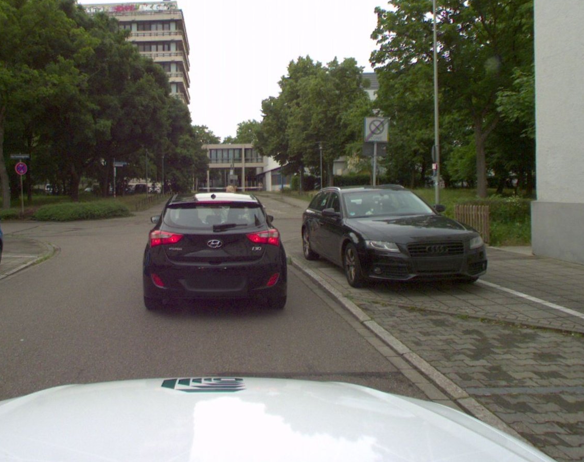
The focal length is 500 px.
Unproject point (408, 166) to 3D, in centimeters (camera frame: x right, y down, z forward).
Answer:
(1146, -685, 5538)

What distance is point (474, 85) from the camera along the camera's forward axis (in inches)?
1026

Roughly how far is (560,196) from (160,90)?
86.0 feet

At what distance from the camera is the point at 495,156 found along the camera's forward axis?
115 ft

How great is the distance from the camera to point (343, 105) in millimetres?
43138

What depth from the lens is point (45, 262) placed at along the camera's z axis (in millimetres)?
10261

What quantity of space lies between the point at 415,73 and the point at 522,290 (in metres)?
20.6

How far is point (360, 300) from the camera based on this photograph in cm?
679

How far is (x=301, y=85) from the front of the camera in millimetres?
49017

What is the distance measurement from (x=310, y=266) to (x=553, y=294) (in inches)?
147

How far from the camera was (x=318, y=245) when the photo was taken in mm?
9275

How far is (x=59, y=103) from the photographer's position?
25.9 meters

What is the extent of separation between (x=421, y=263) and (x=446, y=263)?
29cm

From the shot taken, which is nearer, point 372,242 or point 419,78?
point 372,242

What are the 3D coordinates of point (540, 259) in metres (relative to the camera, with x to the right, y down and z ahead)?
(4.12, 0.45, 9.77)

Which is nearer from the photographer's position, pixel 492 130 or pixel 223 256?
pixel 223 256

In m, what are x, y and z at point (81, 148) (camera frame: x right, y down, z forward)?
(-13.57, -5.14, 29.57)

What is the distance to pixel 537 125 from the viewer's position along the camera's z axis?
33.5 feet

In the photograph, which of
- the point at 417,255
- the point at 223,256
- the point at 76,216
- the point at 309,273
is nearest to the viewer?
the point at 223,256

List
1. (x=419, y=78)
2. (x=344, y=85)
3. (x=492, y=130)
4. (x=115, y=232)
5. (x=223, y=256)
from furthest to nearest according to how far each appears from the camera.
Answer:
1. (x=344, y=85)
2. (x=492, y=130)
3. (x=419, y=78)
4. (x=115, y=232)
5. (x=223, y=256)

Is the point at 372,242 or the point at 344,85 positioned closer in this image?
the point at 372,242

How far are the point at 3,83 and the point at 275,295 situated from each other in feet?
69.5

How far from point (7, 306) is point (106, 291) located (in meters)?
1.38
